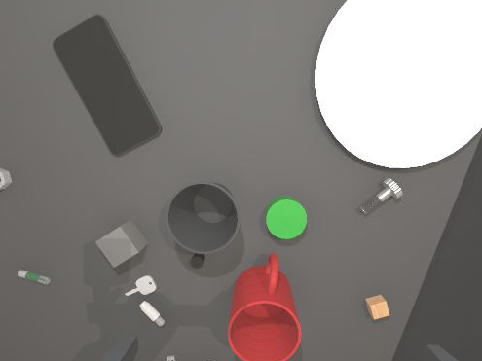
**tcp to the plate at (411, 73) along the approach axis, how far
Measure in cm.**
35.6 cm

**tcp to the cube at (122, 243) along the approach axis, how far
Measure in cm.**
30.7 cm

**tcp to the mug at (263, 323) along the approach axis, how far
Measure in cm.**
32.1 cm

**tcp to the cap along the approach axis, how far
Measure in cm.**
32.5 cm

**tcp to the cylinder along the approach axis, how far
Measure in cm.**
31.9 cm

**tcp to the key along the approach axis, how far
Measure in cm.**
34.2 cm

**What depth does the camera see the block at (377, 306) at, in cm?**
47.4 cm

